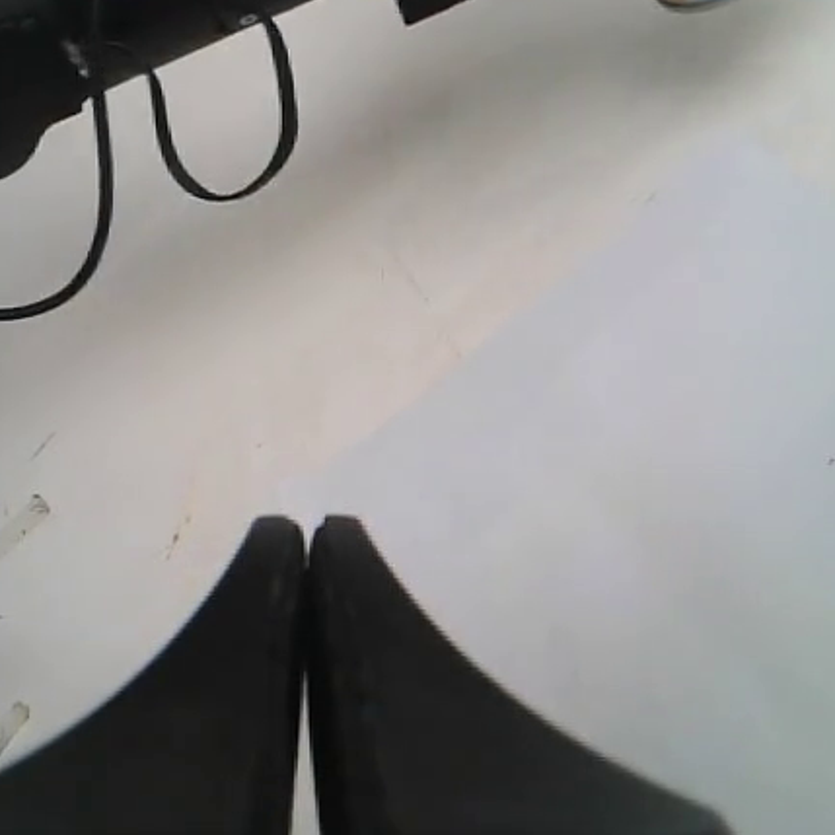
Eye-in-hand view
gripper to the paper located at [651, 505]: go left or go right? Right
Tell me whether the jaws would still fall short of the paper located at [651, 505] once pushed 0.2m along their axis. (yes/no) No
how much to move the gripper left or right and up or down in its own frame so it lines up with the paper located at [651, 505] 0.106m right, 0.064m down
